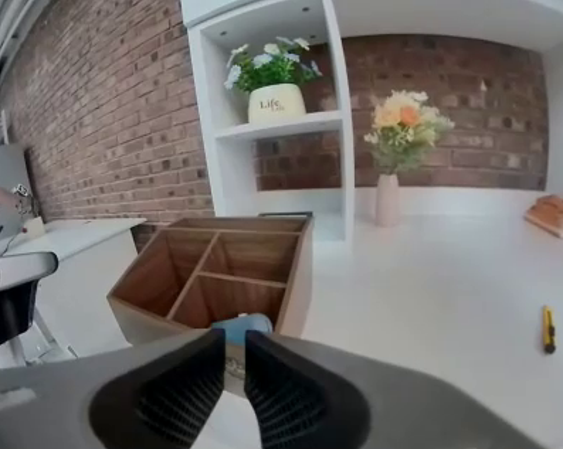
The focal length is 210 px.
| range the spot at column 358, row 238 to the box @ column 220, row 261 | 341 mm |
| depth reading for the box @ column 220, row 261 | 232 mm |
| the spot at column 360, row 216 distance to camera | 610 mm |
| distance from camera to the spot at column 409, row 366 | 187 mm |
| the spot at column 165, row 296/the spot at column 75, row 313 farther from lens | the spot at column 75, row 313 |
